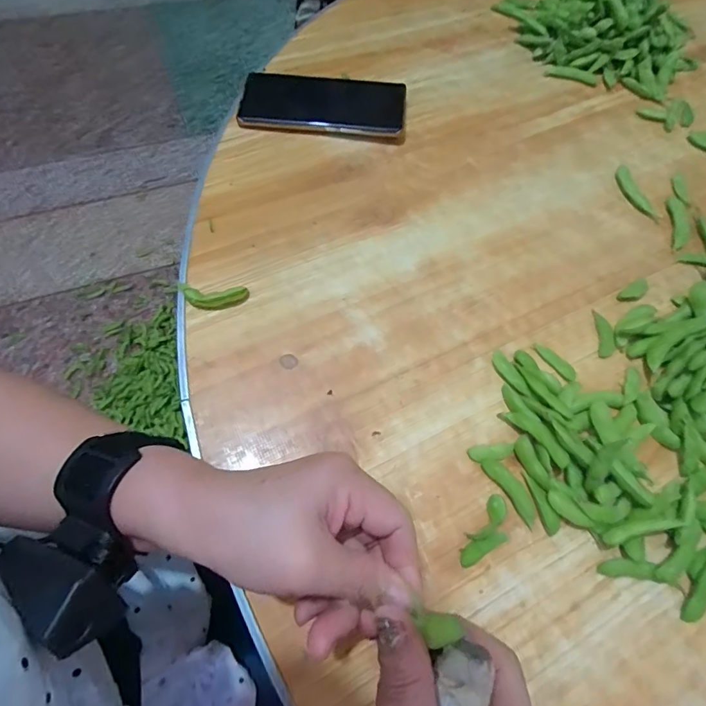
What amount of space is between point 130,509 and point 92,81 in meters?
1.495

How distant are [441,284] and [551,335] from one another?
0.099 meters

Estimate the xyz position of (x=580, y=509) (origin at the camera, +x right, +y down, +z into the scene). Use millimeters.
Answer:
(147, 100, 275)

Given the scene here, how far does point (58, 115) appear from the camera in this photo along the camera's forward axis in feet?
3.984

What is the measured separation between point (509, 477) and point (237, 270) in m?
0.264

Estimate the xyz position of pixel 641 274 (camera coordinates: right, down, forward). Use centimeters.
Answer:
(25.5, -7.0, 37.3)

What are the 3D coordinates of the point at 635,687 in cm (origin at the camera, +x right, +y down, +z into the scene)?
(16.4, 19.4, 24.9)

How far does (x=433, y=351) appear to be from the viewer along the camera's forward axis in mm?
335

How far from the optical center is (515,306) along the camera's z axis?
35.6cm

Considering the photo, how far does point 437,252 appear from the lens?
37.8 centimetres

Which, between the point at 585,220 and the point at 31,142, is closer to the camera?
the point at 585,220

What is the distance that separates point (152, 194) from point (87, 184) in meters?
0.170

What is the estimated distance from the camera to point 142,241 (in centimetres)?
118.7

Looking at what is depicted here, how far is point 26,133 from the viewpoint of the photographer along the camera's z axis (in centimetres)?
121.5

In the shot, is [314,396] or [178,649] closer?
[314,396]

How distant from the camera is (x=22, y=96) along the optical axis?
1.201 metres

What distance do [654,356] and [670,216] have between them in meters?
0.162

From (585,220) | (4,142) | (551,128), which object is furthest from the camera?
(4,142)

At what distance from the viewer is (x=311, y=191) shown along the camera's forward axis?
397 mm

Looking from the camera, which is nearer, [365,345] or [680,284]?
[365,345]

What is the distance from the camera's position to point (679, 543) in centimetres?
27.1

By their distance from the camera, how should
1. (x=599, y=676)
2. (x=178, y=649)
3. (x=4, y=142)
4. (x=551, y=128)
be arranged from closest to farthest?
(x=599, y=676) → (x=178, y=649) → (x=551, y=128) → (x=4, y=142)

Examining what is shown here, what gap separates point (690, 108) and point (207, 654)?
72.5 cm
